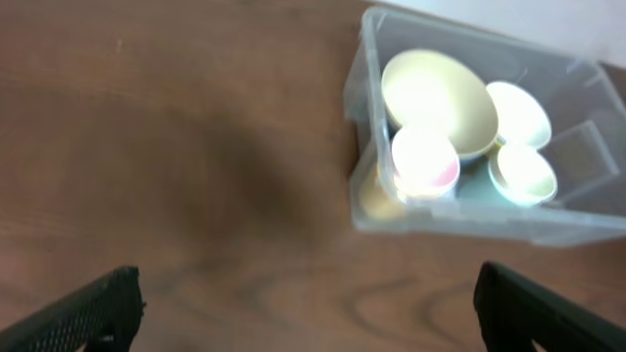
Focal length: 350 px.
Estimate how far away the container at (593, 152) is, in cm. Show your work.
True size: about 28.3 cm
Edge pixels: (487, 237), (504, 37)
Size in pixels = sqrt((504 - 487)^2 + (237 - 37)^2) = 201 px
Depth = focal length * true size / size in pixels = 350 * 28.3 / 201 = 49.3 cm
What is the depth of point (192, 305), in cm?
35.9
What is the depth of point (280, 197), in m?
0.44
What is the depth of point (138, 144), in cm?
42.9
